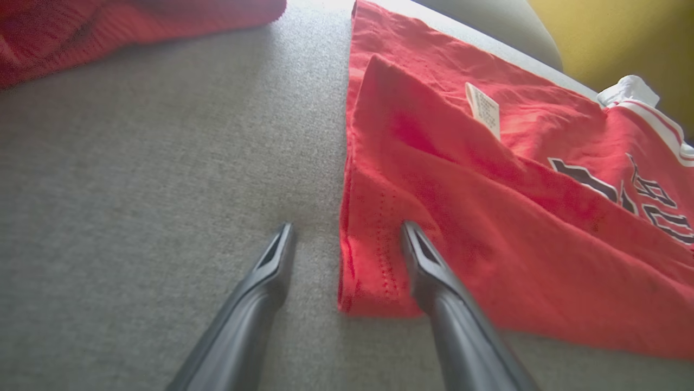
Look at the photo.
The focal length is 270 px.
From where the camera is, is point x=424, y=135 the more distant one compared to point x=527, y=33? True or false?
Answer: false
Which is the closer of the two, point x=345, y=369 or point x=558, y=339? Reply in plain English.
Answer: Of point x=345, y=369 and point x=558, y=339, the shallower in depth is point x=345, y=369.
How much distance separates the camera from point x=151, y=105? Reply in plain English.
Answer: Along the camera's viewing axis, point x=151, y=105 is 4.1 inches out.
depth from camera for point x=156, y=333
Reply in plain English.
Answer: The z-distance from the camera to point x=156, y=333 is 2.9 inches.
Please report the distance between the lens and point x=475, y=271. Reply in plain English.
Answer: From the lens, point x=475, y=271 is about 4.0 inches away.
If you stretched a string from point x=475, y=271 straight to point x=151, y=105, how long would it be? Reply in plain English.
Answer: Point x=475, y=271 and point x=151, y=105 sit about 5.7 inches from each other.
What's the spatial distance between point x=527, y=33 and point x=424, y=135? Reply in plain English.
Answer: The distance of point x=527, y=33 from point x=424, y=135 is about 23.0 inches.
